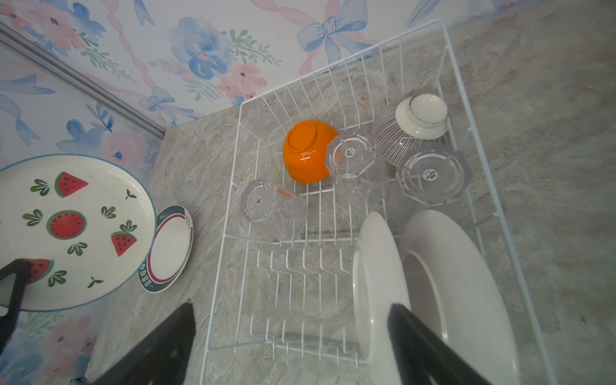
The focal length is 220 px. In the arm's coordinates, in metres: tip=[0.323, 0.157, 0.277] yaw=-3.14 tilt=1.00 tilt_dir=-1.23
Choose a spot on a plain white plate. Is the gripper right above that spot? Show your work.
Plain white plate: at (456, 301)
Going straight down, the gripper lands at: (374, 306)
Gap right in the image ≈ 0.078 m
Gap up in the image ≈ 0.004 m
Image right, in the arm's axes = (cos(yaw), sin(yaw)) = (cos(-3.14), sin(-3.14)) = (-1.000, -0.002)
Image up, in the arm's axes = (-sin(yaw), cos(yaw)) = (0.002, -1.000)
Move = gap right × image right + gap up × image up = 0.078 × (-1.000, -0.002) + 0.004 × (0.002, -1.000) = (-0.078, -0.004) m
New position = tip + move = (0.323, 0.157) + (-0.078, -0.004) = (0.245, 0.153) m
Length of the move = √((-0.078)² + (-0.004)²) = 0.078 m
Lined up (within 0.02 m)? 0.078 ≥ 0.02, so no
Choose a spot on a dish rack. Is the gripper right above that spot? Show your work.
Dish rack: at (281, 336)
Going straight down, the gripper lands at: (374, 306)
Gap right in the image ≈ -0.153 m
Gap up in the image ≈ -0.041 m
Image right, in the arm's axes = (cos(yaw), sin(yaw)) = (cos(-3.14), sin(-3.14)) = (-1.000, -0.002)
Image up, in the arm's axes = (-sin(yaw), cos(yaw)) = (0.002, -1.000)
Move = gap right × image right + gap up × image up = -0.153 × (-1.000, -0.002) + (-0.041) × (0.002, -1.000) = (0.153, 0.041) m
New position = tip + move = (0.323, 0.157) + (0.153, 0.041) = (0.476, 0.198) m
Length of the move = √(0.153² + 0.041²) = 0.158 m
Lined up (within 0.02 m)? 0.158 ≥ 0.02, so no
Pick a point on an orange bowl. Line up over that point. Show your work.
Orange bowl: at (311, 135)
Going straight down, the gripper lands at: (374, 306)
Gap right in the image ≈ -0.049 m
Gap up in the image ≈ 0.239 m
Image right, in the arm's axes = (cos(yaw), sin(yaw)) = (cos(-3.14), sin(-3.14)) = (-1.000, -0.002)
Image up, in the arm's axes = (-sin(yaw), cos(yaw)) = (0.002, -1.000)
Move = gap right × image right + gap up × image up = -0.049 × (-1.000, -0.002) + 0.239 × (0.002, -1.000) = (0.049, -0.239) m
New position = tip + move = (0.323, 0.157) + (0.049, -0.239) = (0.372, -0.082) m
Length of the move = √(0.049² + (-0.239)²) = 0.244 m
Lined up before the move (within 0.02 m)? 0.244 ≥ 0.02, so no
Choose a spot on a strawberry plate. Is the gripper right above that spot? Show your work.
Strawberry plate: at (78, 217)
Going straight down, the gripper lands at: (374, 306)
Gap right in the image ≈ -0.385 m
Gap up in the image ≈ 0.119 m
Image right, in the arm's axes = (cos(yaw), sin(yaw)) = (cos(-3.14), sin(-3.14)) = (-1.000, -0.002)
Image up, in the arm's axes = (-sin(yaw), cos(yaw)) = (0.002, -1.000)
Move = gap right × image right + gap up × image up = -0.385 × (-1.000, -0.002) + 0.119 × (0.002, -1.000) = (0.385, -0.118) m
New position = tip + move = (0.323, 0.157) + (0.385, -0.118) = (0.708, 0.039) m
Length of the move = √(0.385² + (-0.118)²) = 0.403 m
Lined up (within 0.02 m)? 0.403 ≥ 0.02, so no
